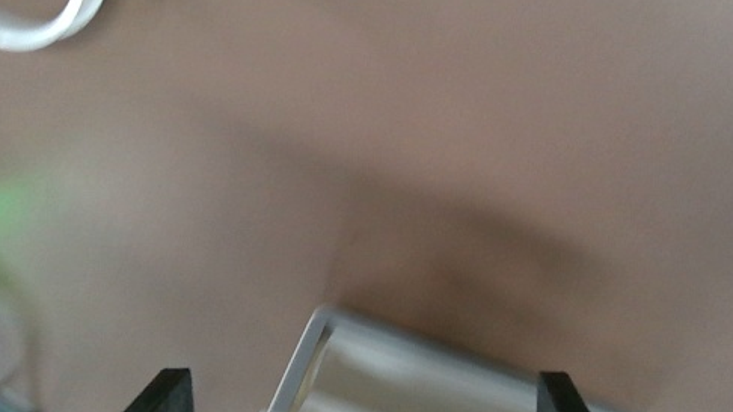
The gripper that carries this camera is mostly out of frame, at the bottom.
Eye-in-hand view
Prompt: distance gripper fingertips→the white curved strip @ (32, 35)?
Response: 369 mm

